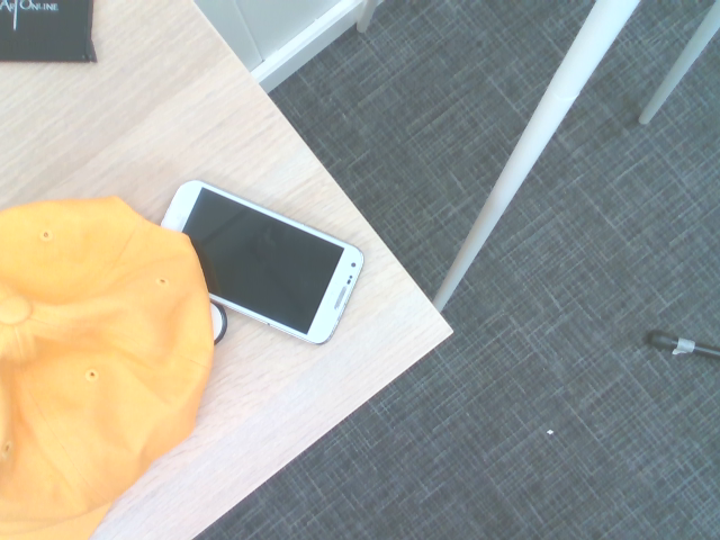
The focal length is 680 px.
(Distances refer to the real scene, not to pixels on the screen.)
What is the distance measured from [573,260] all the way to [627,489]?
38.4 centimetres

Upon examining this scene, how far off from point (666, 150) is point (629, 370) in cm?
37.6

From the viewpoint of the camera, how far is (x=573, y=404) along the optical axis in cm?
113.4

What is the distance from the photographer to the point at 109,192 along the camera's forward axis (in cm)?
44.4

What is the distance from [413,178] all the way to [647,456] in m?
0.598

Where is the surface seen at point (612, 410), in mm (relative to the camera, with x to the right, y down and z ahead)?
(413, 241, 1133)

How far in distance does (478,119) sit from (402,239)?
0.795 feet

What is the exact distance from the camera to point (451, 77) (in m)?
1.172

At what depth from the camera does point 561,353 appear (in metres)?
1.141

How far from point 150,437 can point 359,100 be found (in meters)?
0.879

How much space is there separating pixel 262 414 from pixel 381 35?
896 mm

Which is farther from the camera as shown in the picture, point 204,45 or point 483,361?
point 483,361

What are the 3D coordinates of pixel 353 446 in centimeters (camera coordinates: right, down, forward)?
(-1.3, 30.2, 113.3)

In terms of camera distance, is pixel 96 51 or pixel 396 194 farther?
pixel 396 194

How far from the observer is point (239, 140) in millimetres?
446

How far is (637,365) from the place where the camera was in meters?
1.139

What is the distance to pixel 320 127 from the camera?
117.2 cm

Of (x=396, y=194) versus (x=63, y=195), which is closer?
(x=63, y=195)

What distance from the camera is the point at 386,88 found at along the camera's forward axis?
1173mm

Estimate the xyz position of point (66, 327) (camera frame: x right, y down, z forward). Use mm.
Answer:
(-152, 33, 356)

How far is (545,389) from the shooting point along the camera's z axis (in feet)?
3.729
